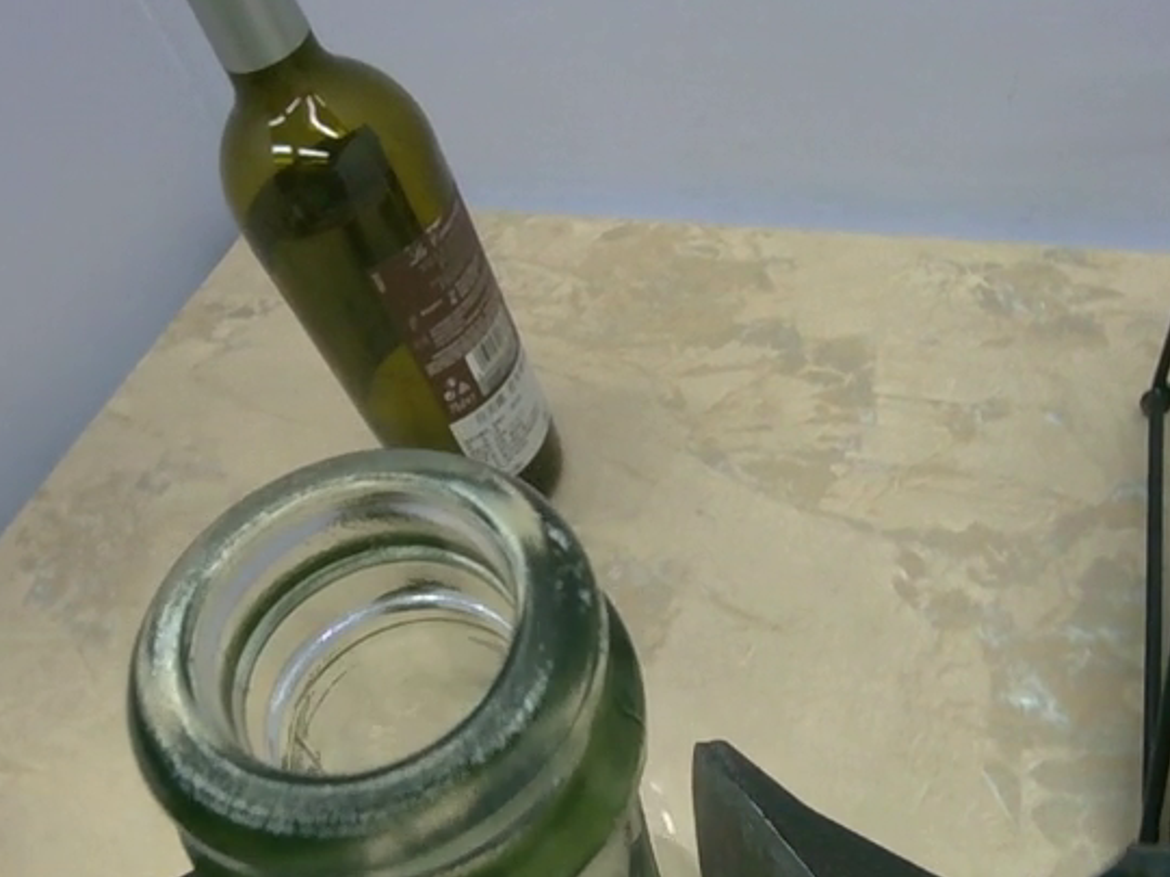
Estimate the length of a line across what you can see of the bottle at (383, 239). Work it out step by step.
Actual size: about 7.0 cm
Endpoints: (279, 286), (463, 204)
Size in the image = sqrt((463 - 279)^2 + (286 - 204)^2) = 201 px
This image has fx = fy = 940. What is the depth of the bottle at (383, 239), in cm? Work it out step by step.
Distance = focal length * actual size / size in the image = 940 * 7.0 / 201 = 32.7 cm
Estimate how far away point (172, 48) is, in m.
0.609
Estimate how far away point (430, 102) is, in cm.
56.1
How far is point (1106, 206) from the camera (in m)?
0.440
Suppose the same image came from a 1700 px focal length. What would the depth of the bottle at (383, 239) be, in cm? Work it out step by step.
Distance = focal length * actual size / size in the image = 1700 * 7.0 / 201 = 59.2 cm
